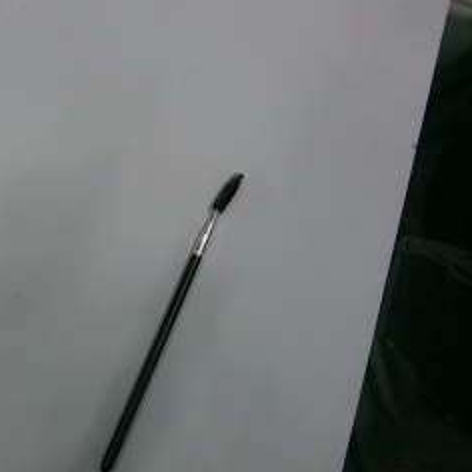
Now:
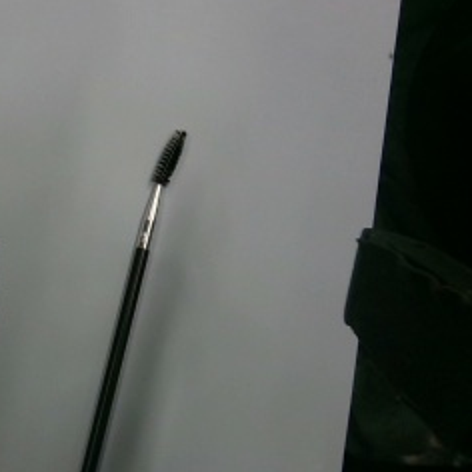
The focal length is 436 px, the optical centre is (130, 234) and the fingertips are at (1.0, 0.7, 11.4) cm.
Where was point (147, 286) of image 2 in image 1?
[195, 288]
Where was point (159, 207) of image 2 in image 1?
[214, 226]
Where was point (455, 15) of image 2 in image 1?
[468, 125]
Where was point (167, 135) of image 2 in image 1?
[226, 176]
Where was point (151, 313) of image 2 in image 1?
[197, 309]
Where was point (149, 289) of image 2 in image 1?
[197, 290]
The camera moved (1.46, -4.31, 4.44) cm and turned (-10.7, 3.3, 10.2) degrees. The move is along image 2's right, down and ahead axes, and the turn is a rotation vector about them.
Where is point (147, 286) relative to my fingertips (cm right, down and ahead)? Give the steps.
In image 1: (195, 288)
Lens distortion: small
With the camera's turn undone = (195, 288) rotated by (10.7, -3.3, -10.2) degrees = (171, 197)
Parallax in y = 197 - 286 = -89 px
Pixels from centre = 197 - 234 = -37 px
Depth = (focal length * move down - pixels from centre * move ahead) / parallax = (436 * (-4.31) - (-37) * 4.44) / (-89) = (-1879.16 - (-164.28)) / (-89) = -1714.88 / (-89) = 19.3 cm
Right of the camera = (x - centre x) * depth / focal length = (147 - 130) * 19.3 / 436 = 0.8 cm
Down from the camera = (y - centre y) * depth / focal length = (286 - 234) * 19.3 / 436 = 2.3 cm
Offset = (right, down, depth) - fingertips = (0.8, 2.3, 19.3) - (1.0, 0.7, 11.4) = (-0.2, 1.6, 7.9) cm
Between the fingers? no
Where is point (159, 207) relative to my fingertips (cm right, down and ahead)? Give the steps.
In image 1: (214, 226)
Lens distortion: small
With the camera's turn undone = (214, 226) rotated by (10.7, -3.3, -10.2) degrees = (180, 131)
Parallax in y = 131 - 207 = -76 px
Pixels from centre = 131 - 234 = -103 px
Depth = (focal length * move down - pixels from centre * move ahead) / parallax = (436 * (-4.31) - (-103) * 4.44) / (-76) = (-1879.16 - (-457.32)) / (-76) = -1421.84 / (-76) = 18.7 cm
Right of the camera = (x - centre x) * depth / focal length = (159 - 130) * 18.7 / 436 = 1.2 cm
Down from the camera = (y - centre y) * depth / focal length = (207 - 234) * 18.7 / 436 = -1.2 cm
Offset = (right, down, depth) - fingertips = (1.2, -1.2, 18.7) - (1.0, 0.7, 11.4) = (0.2, -1.9, 7.3) cm
Between the fingers? no
